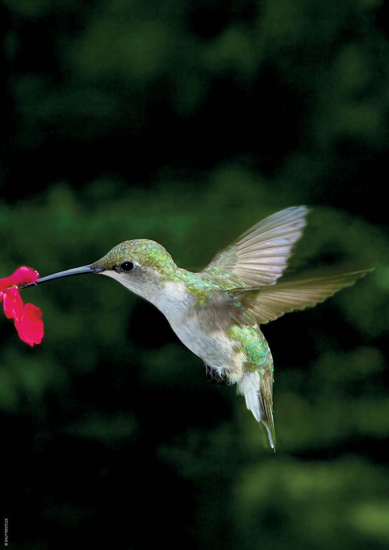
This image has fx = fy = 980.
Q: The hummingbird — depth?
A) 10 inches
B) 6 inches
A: A
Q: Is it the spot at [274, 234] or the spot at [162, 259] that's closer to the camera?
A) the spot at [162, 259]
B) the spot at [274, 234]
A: A
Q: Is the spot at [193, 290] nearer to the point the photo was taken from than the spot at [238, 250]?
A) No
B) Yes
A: B
